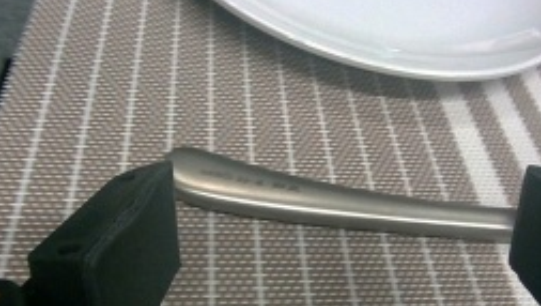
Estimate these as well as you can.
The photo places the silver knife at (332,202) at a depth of 0.141 m.
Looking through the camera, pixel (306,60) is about 0.184 m away.
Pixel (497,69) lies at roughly 0.169 m from the camera.
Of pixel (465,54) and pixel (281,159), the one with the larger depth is pixel (465,54).
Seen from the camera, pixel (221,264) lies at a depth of 0.126 m.
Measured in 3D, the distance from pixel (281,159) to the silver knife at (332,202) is 0.023 m.
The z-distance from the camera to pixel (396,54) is 0.169 m.
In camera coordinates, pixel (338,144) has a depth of 0.159 m.
